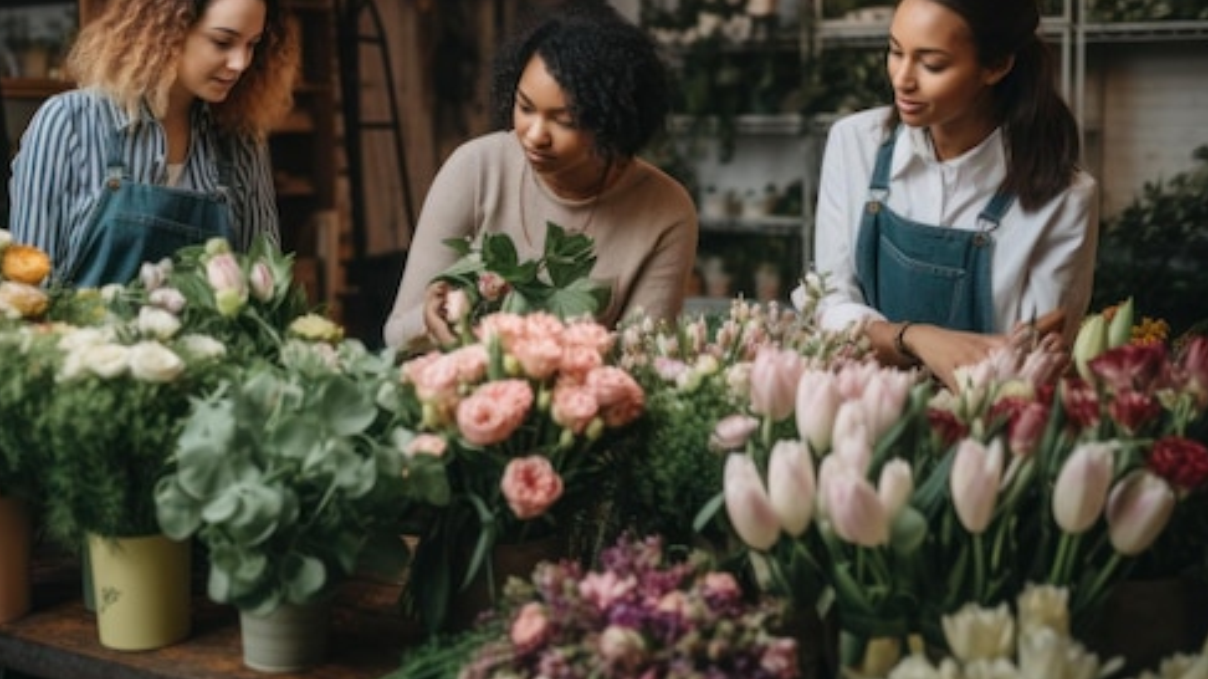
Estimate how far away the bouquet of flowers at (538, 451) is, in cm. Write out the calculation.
Edges: (495, 312), (495, 598)
True span ≈ 27.8 cm
Span in the image = 598 - 312 = 286 px
Focal length ≈ 1390 px
Depth = focal length * true span / span in the image = 1390 * 27.8 / 286 = 135.1 cm
